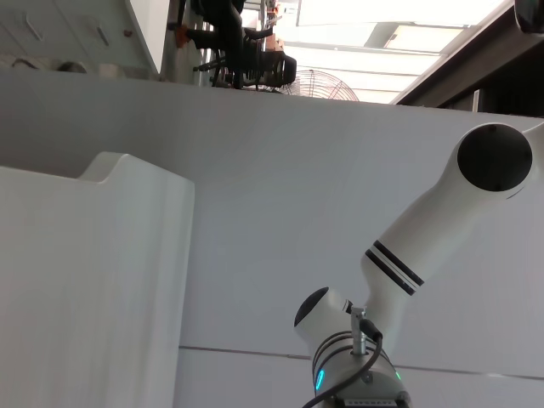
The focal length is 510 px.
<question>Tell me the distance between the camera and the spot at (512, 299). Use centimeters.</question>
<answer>78.1</answer>
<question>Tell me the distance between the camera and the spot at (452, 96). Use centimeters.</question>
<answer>510.0</answer>
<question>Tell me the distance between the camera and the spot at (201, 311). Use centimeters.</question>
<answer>76.9</answer>
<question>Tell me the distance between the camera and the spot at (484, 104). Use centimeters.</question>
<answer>489.4</answer>
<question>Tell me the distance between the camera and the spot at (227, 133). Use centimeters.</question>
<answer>75.8</answer>
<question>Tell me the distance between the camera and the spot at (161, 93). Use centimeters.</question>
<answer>75.2</answer>
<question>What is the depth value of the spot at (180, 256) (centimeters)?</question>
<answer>67.5</answer>
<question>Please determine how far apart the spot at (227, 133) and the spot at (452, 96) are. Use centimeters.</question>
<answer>479.6</answer>
